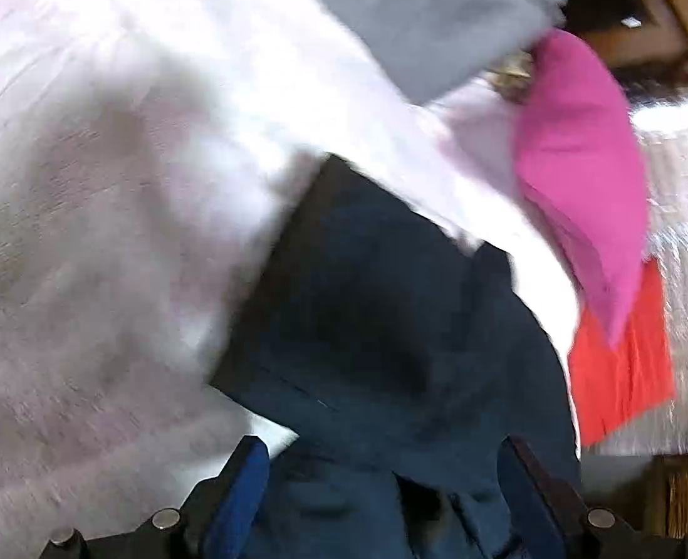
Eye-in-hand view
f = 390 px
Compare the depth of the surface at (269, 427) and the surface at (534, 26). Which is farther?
The surface at (534, 26).

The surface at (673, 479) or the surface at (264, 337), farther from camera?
The surface at (673, 479).

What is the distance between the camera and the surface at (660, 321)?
707 mm.

